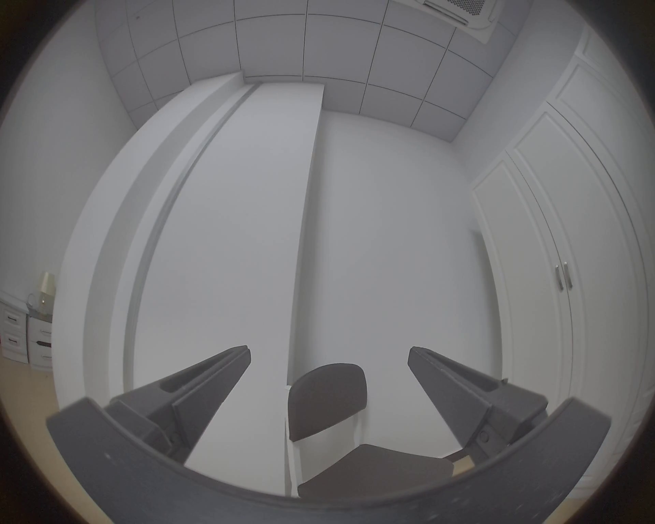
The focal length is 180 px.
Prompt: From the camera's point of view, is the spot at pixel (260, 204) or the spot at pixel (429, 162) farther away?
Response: the spot at pixel (429, 162)

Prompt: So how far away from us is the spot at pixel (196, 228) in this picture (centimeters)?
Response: roughly 59.1 cm

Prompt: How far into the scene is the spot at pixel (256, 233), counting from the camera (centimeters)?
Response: roughly 61.2 cm

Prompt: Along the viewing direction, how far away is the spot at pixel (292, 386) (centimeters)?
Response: roughly 42.4 cm

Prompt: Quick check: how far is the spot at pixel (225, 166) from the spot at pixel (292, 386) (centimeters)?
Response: roughly 93.4 cm

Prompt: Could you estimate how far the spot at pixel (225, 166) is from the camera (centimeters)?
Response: roughly 71.1 cm

